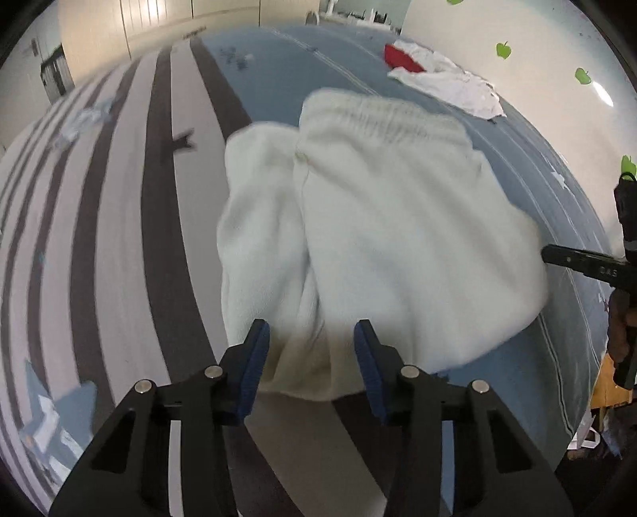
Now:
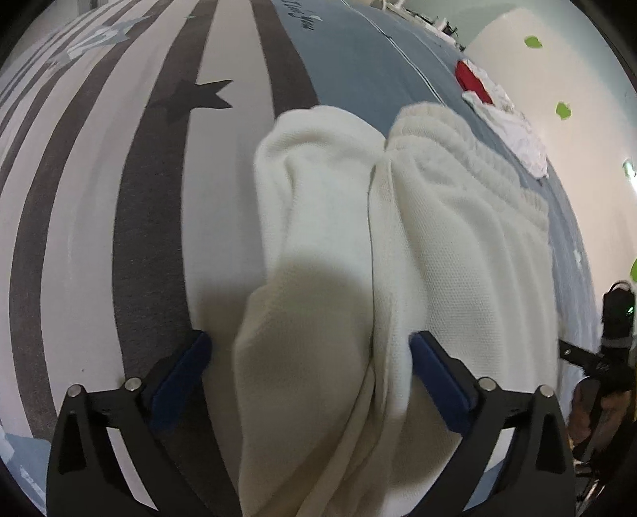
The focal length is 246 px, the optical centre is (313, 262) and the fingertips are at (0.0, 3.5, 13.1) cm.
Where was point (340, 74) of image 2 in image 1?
[271, 100]
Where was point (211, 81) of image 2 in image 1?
[182, 136]
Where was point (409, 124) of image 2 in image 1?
[308, 109]
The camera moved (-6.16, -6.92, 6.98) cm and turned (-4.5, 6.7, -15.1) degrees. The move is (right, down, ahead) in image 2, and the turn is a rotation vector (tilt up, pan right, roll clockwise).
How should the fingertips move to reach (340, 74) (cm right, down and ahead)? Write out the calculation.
Same point in image 1: (271, 100)
Lens distortion: too large to triangulate
Depth by eye ≈ 21.2 cm
Right of the camera ≈ 3.0 cm
Down from the camera ≈ -20.9 cm
From the fingertips = (right, down, depth) - fingertips = (3.0, -20.9, 21.2) - (0.0, 3.5, 13.1) = (3.0, -24.4, 8.1) cm
Is that point where the fingertips would close? no
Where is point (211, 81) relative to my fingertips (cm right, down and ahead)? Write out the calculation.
Same point in image 1: (182, 136)
Lens distortion: too large to triangulate
Depth by eye ≈ 15.4 cm
Right of the camera ≈ -8.7 cm
Down from the camera ≈ -15.5 cm
From the fingertips = (right, down, depth) - fingertips = (-8.7, -15.5, 15.4) - (0.0, 3.5, 13.1) = (-8.7, -19.0, 2.3) cm
Is that point where the fingertips would close? no
